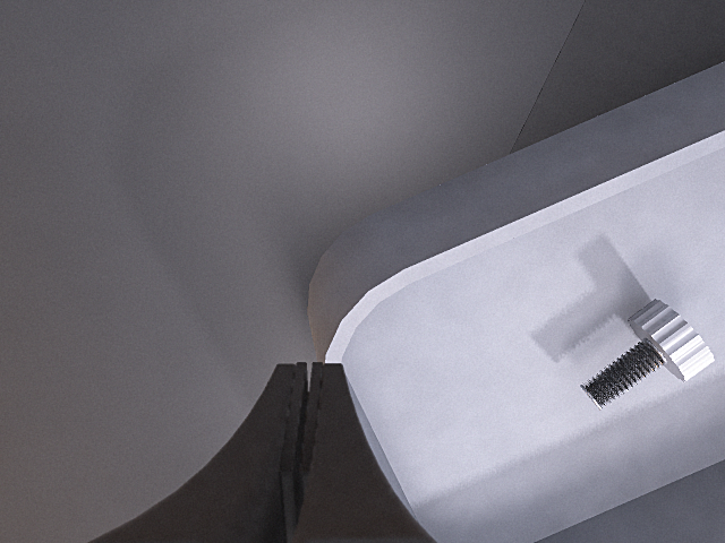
Work out how far the bin @ (542, 328) is from the bolt @ (654, 351).
a. 5.2cm
b. 11.3cm
c. 2.4cm
d. 1.1cm
Answer: a.
the depth at the bin @ (542, 328)?
a. 30.1cm
b. 55.9cm
c. 103.9cm
Answer: a.
Tell me the distance from the viewpoint to the bolt @ (654, 351).
a. 29.0cm
b. 60.1cm
Answer: a.
At what distance from the camera does the spot at pixel (372, 71) appear?
a. 39.8cm
b. 24.0cm
Answer: b.
Estimate depth: the spot at pixel (126, 474).
a. 65.1cm
b. 29.6cm
Answer: b.
If you measured from the camera, would the spot at pixel (431, 433) or the spot at pixel (694, 27) be closer?
a. the spot at pixel (694, 27)
b. the spot at pixel (431, 433)
Answer: a.
If I drew a straight line from the spot at pixel (431, 433) to the spot at pixel (126, 474), how long would it be?
a. 15.3cm
b. 9.3cm
c. 5.6cm
Answer: a.
Could you estimate how much farther the spot at pixel (639, 540) is from the camera than the spot at pixel (407, 82)?
a. 21.1cm
b. 45.7cm
c. 9.7cm
Answer: c.
